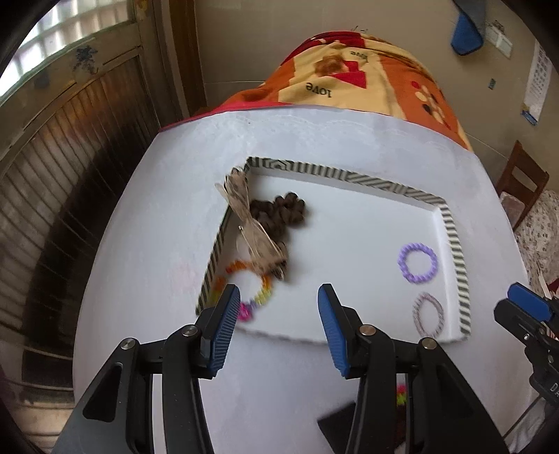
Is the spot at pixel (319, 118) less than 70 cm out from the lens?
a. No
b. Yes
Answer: b.
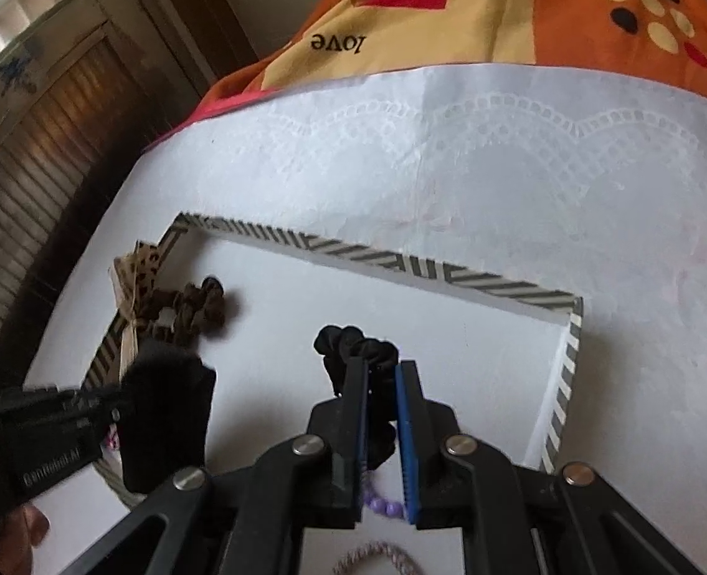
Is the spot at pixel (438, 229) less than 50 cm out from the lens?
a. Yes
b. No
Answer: a.
